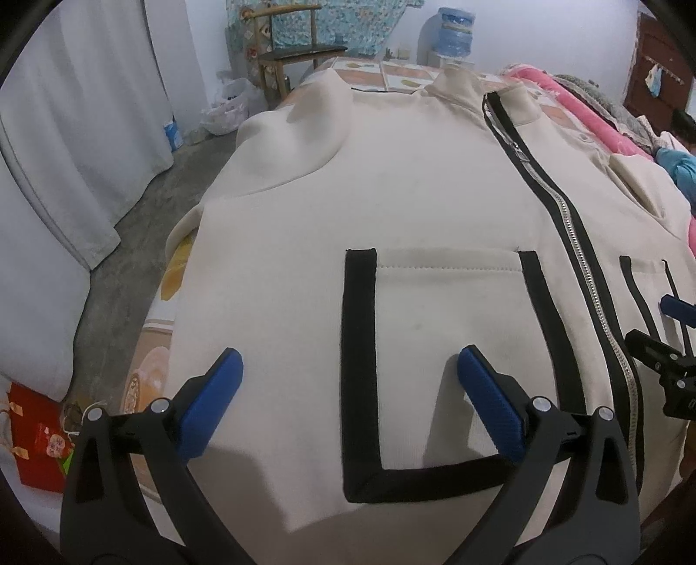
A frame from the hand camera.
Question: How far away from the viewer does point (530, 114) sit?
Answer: 24.3 centimetres

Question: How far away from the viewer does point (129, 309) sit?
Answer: 65.4 centimetres

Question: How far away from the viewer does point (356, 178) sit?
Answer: 17.4 centimetres

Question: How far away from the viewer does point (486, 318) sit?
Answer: 11.8 centimetres

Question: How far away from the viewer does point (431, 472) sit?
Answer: 7.9 centimetres

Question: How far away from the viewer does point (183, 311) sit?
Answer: 11.8 centimetres

